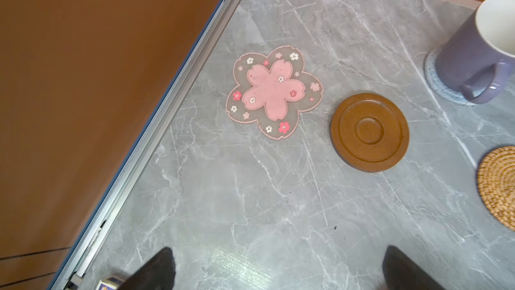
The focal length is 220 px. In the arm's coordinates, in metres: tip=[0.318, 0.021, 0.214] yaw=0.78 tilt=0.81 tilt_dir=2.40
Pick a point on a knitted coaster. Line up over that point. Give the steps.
Knitted coaster: pixel (433, 79)
Going straight down, the gripper lands at: (283, 232)
Error right in the image: about 0.234 m
Error up in the image: about 0.202 m
Image right, in the arm's axes = (cos(yaw), sin(yaw)) = (cos(0.78), sin(0.78)) = (0.711, 0.703)
Image up, in the arm's axes = (-sin(yaw), cos(yaw)) = (-0.703, 0.711)
Move = error right * image right + error up * image up = 0.234 * (0.711, 0.703) + 0.202 * (-0.703, 0.711) = (0.024, 0.308) m
New position = tip + move = (0.318, 0.021) + (0.024, 0.308) = (0.342, 0.329) m
Distance to move = sqrt(0.024^2 + 0.308^2) = 0.309 m
Lined up already (within 0.02 m)? 0.309 >= 0.02, so no
